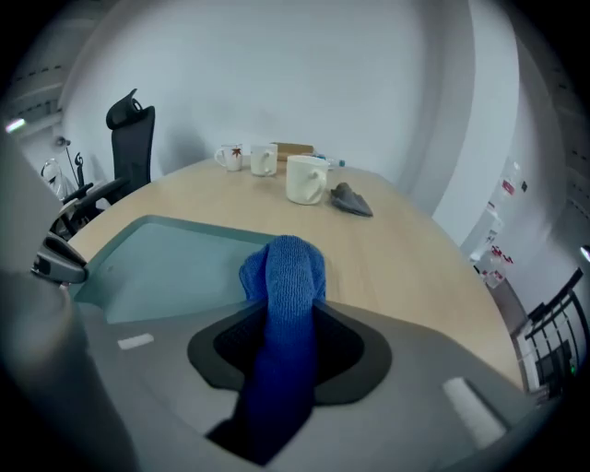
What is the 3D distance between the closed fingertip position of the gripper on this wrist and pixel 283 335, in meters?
0.033

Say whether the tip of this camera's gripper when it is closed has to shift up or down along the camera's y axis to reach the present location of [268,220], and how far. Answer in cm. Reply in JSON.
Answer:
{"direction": "up", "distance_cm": 7.1}

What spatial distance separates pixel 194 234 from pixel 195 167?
20.68 inches

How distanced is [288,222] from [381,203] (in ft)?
0.951

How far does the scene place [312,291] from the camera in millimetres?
98

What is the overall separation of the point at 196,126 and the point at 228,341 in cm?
110.8

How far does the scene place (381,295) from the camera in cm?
13.7

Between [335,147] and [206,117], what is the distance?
2.623 ft

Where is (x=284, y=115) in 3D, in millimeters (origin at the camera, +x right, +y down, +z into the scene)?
(-45, -618, 614)

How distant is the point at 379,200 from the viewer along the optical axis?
0.363 m

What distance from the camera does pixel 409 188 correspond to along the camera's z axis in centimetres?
73.1

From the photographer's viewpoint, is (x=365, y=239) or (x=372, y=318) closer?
(x=372, y=318)

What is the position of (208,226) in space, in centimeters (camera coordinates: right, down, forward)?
(-13.1, -0.7, 19.7)

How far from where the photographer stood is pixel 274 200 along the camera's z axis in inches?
11.71

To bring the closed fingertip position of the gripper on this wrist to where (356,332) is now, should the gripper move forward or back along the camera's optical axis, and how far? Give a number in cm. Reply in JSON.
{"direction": "back", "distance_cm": 5.3}

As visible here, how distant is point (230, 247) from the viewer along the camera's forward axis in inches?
6.94

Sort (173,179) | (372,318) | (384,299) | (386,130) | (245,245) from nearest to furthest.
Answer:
(372,318) < (384,299) < (245,245) < (173,179) < (386,130)

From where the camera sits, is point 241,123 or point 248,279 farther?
point 241,123

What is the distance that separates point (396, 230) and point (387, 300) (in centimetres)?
17.5

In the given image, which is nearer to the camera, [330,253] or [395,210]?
[330,253]

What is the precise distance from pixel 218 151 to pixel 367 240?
518 millimetres

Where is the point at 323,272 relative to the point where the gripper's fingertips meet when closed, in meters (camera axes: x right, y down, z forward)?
(0.033, -0.017, 0.010)

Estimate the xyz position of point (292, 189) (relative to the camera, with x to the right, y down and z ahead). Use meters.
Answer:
(0.000, -0.087, 0.281)

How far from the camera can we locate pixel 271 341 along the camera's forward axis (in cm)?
7.6

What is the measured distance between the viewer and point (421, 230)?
0.858 ft

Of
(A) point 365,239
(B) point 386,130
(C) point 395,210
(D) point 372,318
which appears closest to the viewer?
(D) point 372,318

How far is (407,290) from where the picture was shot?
0.460ft
